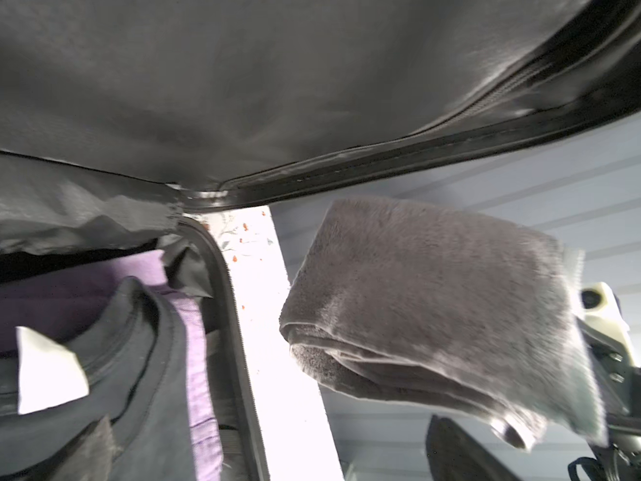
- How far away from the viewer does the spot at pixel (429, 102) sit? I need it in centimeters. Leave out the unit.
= 20
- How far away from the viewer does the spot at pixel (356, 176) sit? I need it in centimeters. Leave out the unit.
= 29
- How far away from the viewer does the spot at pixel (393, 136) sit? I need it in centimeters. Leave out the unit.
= 24
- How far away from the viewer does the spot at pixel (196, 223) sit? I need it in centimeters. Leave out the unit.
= 30
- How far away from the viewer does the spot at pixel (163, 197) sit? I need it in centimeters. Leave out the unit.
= 26
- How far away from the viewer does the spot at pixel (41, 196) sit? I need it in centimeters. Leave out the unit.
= 17
